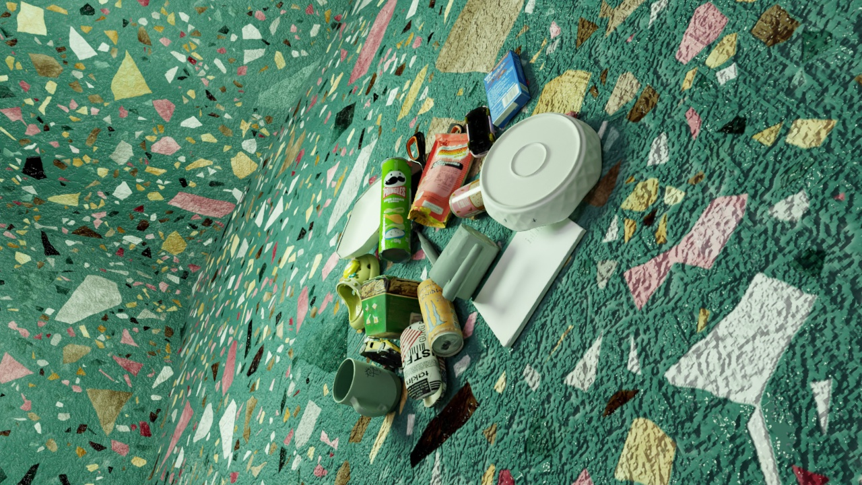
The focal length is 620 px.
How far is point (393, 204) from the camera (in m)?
1.31
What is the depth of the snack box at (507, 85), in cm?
120.7
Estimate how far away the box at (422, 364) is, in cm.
106.1
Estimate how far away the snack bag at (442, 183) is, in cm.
125.2
